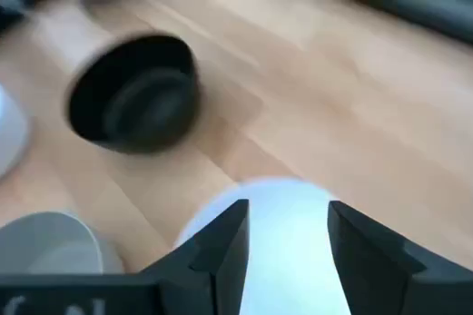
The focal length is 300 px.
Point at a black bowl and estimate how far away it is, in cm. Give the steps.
Pixel: (133, 109)
Edge pixels: (71, 93), (199, 93)
Size in the image = 199 - 71 = 128 px
Actual size: about 15.2 cm
Distance = focal length * actual size / size in the image = 300 * 15.2 / 128 = 35.6 cm
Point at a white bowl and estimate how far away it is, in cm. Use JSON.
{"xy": [45, 244], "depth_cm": 29.5}
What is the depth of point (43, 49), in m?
0.490
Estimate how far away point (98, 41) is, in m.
0.470
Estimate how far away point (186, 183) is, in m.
0.320
